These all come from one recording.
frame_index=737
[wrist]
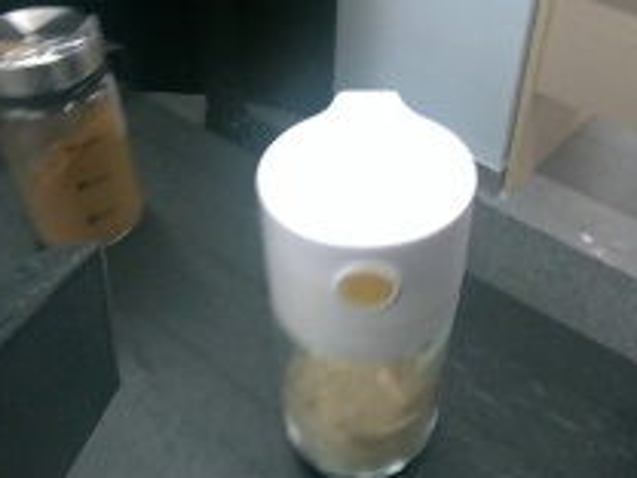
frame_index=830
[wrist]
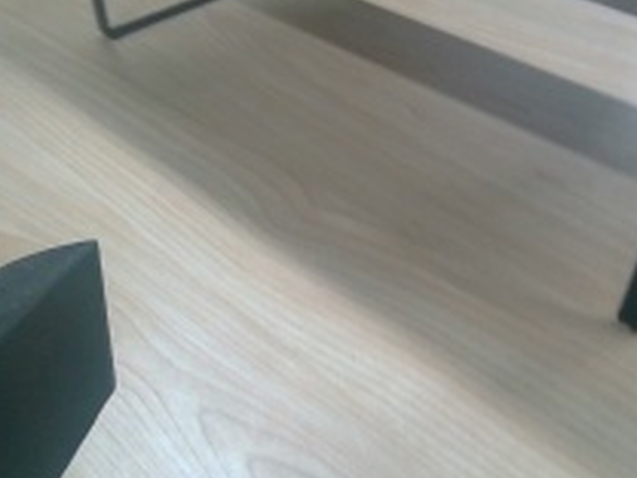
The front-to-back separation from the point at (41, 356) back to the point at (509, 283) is 1.0 feet.
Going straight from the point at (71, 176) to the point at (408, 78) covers 0.9 feet.
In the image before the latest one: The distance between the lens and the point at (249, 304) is 1.2 feet.
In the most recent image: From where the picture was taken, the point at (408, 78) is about 1.8 feet away.
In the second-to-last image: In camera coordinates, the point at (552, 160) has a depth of 7.0 feet.
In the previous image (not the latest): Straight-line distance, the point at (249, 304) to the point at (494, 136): 5.6 feet.
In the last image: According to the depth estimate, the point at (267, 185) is 1.5 feet from the camera.
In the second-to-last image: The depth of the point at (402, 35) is 6.5 feet.
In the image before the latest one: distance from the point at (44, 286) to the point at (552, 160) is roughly 7.3 feet
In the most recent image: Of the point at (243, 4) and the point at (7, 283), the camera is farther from the point at (243, 4).
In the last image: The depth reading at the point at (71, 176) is 1.5 feet.
